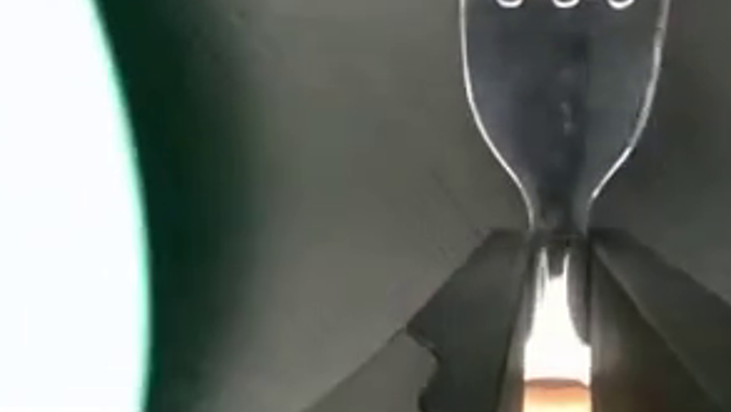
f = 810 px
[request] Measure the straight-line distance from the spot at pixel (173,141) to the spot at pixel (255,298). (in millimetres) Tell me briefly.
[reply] Around 30 millimeters, point to point.
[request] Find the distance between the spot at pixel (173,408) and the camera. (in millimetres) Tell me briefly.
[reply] Depth: 154 millimeters.
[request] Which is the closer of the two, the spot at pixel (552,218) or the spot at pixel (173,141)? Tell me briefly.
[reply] The spot at pixel (552,218), by the look of it.
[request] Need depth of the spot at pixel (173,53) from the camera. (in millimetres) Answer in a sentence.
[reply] It's roughly 124 millimeters from the lens.
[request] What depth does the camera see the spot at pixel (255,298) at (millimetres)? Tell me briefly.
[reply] Around 140 millimeters.
